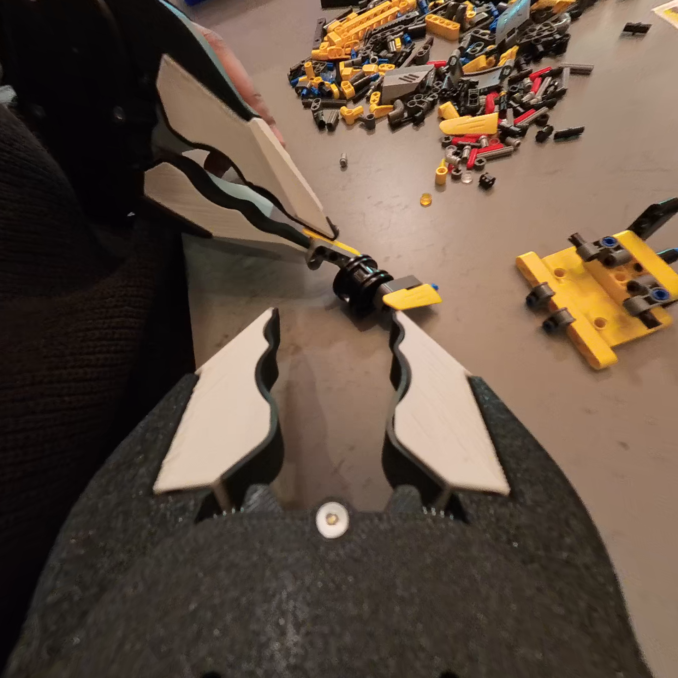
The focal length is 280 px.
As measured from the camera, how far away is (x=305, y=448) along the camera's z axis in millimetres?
156

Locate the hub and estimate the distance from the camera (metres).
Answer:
(361, 280), 0.153 metres

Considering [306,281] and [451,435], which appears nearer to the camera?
[451,435]

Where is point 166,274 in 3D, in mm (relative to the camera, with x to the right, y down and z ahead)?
(-127, -47, 209)

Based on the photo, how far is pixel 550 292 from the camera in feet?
0.473

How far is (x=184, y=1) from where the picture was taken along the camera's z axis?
40.7 centimetres

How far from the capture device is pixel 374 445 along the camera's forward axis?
0.149m

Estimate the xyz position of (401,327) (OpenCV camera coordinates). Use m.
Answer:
(0.026, -0.005, 0.119)

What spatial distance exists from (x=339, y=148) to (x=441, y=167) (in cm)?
9.0

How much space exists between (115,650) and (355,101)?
13.13 inches

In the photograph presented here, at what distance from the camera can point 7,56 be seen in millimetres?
122

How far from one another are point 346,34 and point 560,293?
0.326m

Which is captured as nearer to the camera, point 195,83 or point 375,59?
point 195,83

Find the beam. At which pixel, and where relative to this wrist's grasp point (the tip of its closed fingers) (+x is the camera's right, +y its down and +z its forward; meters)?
(325, 253), offset (-0.008, -0.032, 0.001)

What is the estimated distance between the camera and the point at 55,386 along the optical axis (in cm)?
12.8

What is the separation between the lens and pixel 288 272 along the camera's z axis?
20.1cm

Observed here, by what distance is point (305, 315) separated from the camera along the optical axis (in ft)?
0.610

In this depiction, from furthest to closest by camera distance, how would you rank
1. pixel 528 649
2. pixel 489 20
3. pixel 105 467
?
1. pixel 489 20
2. pixel 105 467
3. pixel 528 649

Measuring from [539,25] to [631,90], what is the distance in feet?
0.315
